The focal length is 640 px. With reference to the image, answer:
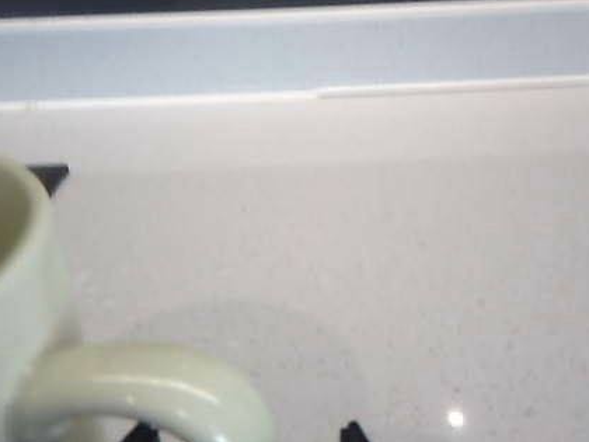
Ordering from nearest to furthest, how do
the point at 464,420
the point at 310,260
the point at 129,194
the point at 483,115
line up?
1. the point at 464,420
2. the point at 310,260
3. the point at 129,194
4. the point at 483,115

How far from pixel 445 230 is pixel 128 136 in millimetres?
207

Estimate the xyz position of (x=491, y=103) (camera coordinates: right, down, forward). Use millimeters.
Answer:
(128, -77, 410)

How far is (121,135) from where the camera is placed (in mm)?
386

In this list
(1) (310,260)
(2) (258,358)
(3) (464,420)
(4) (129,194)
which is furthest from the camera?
(4) (129,194)

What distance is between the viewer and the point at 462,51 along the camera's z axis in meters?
0.42

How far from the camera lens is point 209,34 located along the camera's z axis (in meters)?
0.41

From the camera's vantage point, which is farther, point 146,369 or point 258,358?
point 258,358

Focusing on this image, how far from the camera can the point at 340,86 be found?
1.411 ft

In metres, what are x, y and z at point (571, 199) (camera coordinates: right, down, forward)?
(0.129, -0.010, 0.293)

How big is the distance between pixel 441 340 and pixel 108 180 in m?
0.20

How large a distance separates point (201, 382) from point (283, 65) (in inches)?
13.98

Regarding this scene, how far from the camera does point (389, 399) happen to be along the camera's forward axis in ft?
0.62

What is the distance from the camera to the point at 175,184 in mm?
325

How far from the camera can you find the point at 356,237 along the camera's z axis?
271 millimetres

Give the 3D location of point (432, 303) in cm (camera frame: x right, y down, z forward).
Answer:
(5.0, 3.0, 22.9)

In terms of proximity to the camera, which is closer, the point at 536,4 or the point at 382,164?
the point at 382,164

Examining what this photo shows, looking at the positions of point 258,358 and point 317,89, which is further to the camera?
point 317,89

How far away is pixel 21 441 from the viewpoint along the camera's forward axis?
0.10m

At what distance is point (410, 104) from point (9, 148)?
0.810 feet

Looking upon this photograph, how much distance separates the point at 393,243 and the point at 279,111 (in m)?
0.17

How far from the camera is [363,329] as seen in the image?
21.8 centimetres

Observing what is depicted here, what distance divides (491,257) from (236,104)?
23.1 cm
